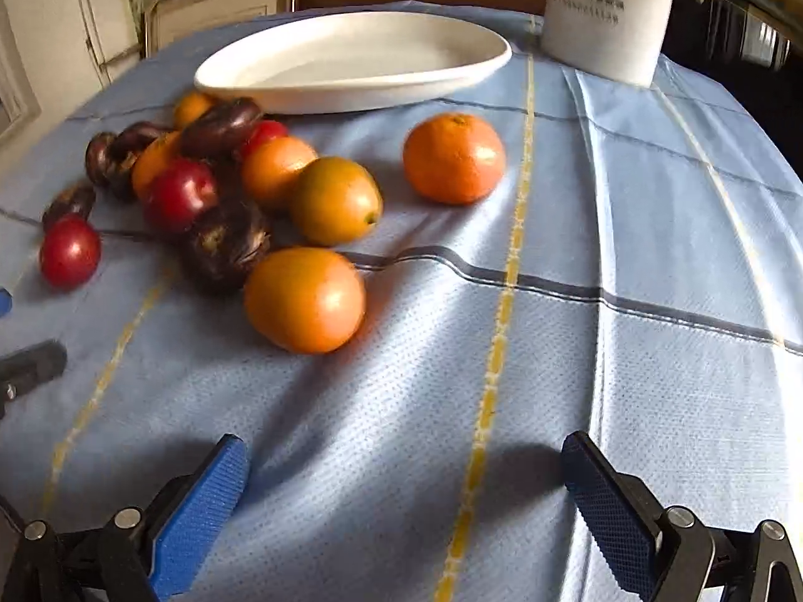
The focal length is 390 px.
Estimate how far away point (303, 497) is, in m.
0.105
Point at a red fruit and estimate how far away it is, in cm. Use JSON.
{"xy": [183, 191], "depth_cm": 14.3}
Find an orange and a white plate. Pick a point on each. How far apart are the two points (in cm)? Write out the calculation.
Orange: pixel (304, 295), depth: about 11.3 cm
White plate: pixel (357, 61), depth: about 28.2 cm
Difference in the image plane: about 22.8 cm
Depth difference = 28.2 - 11.3 = 16.9 cm
Total distance = sqrt(difference in the image plane^2 + depth difference^2) = sqrt(22.8^2 + 16.9^2) = 28.4 cm
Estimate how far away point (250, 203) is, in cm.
14.6
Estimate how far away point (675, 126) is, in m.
0.250
